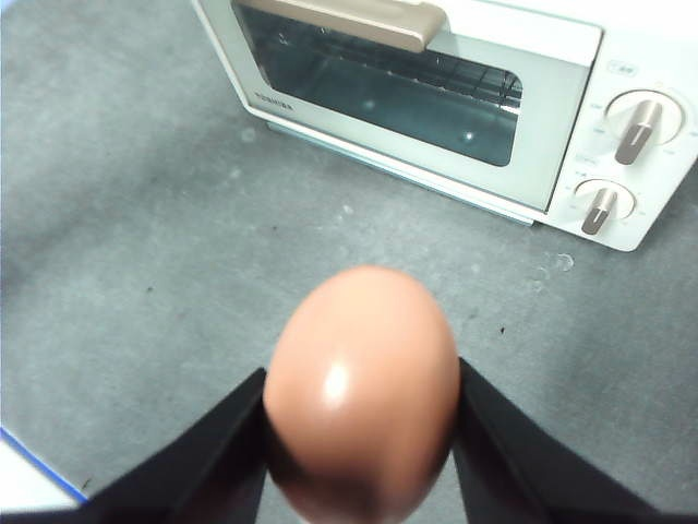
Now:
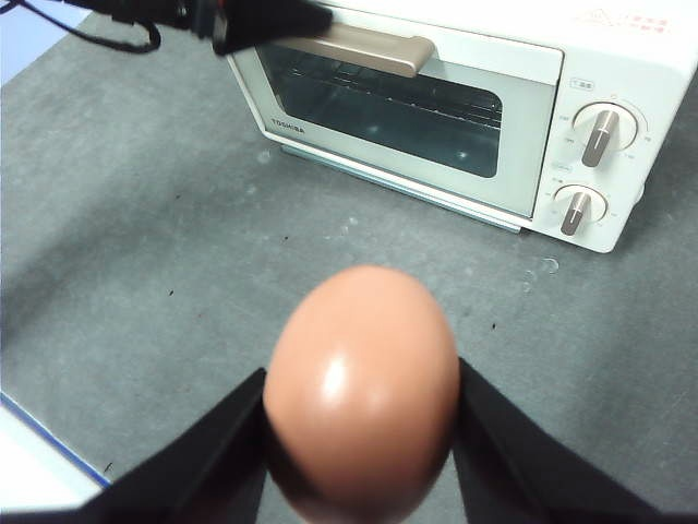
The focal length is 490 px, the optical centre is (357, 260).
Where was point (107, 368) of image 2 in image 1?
[82, 374]
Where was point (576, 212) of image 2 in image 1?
[601, 211]
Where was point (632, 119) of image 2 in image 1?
[677, 111]
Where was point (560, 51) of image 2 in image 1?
[598, 29]
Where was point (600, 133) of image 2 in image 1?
[640, 128]
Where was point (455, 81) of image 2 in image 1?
[469, 58]
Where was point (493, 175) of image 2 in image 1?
[506, 163]
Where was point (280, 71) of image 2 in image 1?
[264, 38]
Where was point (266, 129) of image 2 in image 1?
[249, 104]
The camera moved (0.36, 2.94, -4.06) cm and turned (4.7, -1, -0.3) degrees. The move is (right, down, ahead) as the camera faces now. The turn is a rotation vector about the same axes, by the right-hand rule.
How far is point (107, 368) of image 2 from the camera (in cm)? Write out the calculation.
Same point in image 1: (82, 374)
Lens distortion: small
Corrected for the turn = (82, 374) rotated by (-4.7, 1, 0.3) degrees = (86, 414)
Disparity in y = 414 - 368 = 46 px
Pixels from centre = 414 - 260 = 154 px
Depth = (focal length · move down - pixels from centre · move ahead) / disparity = (490 · 2.94 - 154 · (-4.06)) / 46 = (1440.6 - (-625.24)) / 46 = 2065.84 / 46 = 44.9 cm
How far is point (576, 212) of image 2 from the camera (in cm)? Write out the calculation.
Same point in image 1: (601, 211)
Lens distortion: small
Corrected for the turn = (601, 211) rotated by (-4.7, 1, 0.3) degrees = (611, 252)
Disparity in y = 252 - 212 = 40 px
Pixels from centre = 252 - 260 = -8 px
Depth = (focal length · move down - pixels from centre · move ahead) / disparity = (490 · 2.94 - (-8) · (-4.06)) / 40 = (1440.6 - 32.48) / 40 = 1408.12 / 40 = 35.2 cm
